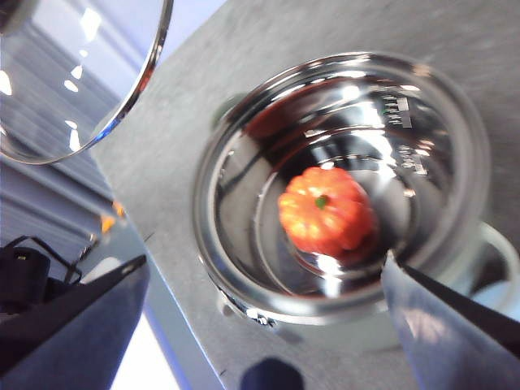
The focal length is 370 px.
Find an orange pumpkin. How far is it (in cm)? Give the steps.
Position in the image: (327, 211)
Endpoints: (301, 174), (349, 253)
Span in pixels = sqrt((349 - 301)^2 + (253 - 174)^2) = 92 px
True span ≈ 8.1 cm
Depth = focal length * true span / span in pixels = 370 * 8.1 / 92 = 32.6 cm
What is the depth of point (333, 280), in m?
0.323
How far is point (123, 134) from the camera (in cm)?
68.3
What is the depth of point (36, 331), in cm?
6.4
